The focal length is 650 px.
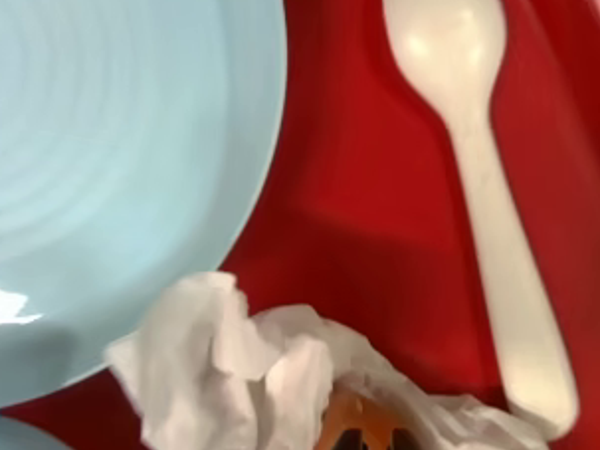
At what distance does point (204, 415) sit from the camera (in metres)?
0.152

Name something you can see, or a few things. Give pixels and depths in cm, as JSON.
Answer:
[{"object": "crumpled white tissue", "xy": [224, 379], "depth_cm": 15.3}]

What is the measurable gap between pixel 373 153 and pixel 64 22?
3.57 inches

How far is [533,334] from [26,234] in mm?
149

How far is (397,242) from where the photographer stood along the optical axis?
190 mm

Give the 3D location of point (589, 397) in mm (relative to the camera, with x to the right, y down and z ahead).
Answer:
(93, 55, 195)

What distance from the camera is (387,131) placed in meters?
0.186

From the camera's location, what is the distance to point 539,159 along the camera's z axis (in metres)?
0.187

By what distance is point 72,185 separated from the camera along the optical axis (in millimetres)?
187

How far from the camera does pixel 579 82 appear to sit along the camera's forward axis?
7.14 inches

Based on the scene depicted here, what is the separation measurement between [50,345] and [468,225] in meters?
0.123

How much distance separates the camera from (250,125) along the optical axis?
177 millimetres

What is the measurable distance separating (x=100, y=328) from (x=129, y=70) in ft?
0.232

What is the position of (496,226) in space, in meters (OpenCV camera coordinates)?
(0.058, 0.001, 0.185)

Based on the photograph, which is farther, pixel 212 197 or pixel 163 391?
pixel 212 197

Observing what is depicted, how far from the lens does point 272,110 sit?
171mm

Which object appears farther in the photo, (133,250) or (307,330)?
(133,250)
